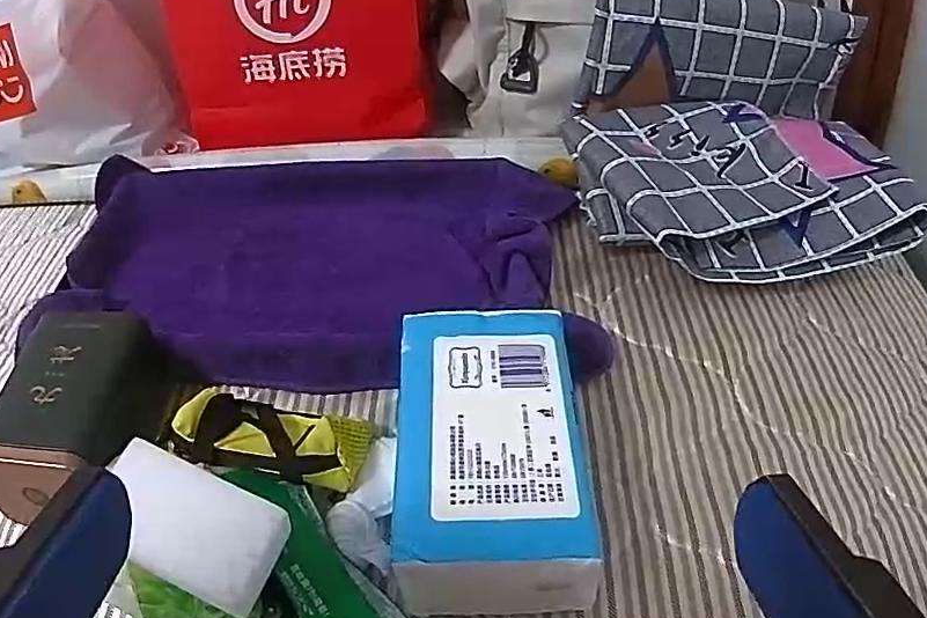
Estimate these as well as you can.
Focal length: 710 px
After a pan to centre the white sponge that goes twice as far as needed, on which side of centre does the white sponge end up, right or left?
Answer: Right
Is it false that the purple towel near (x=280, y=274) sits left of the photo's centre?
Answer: No
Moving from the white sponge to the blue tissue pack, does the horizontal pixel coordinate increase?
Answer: Yes
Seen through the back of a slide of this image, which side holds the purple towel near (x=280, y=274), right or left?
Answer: Right
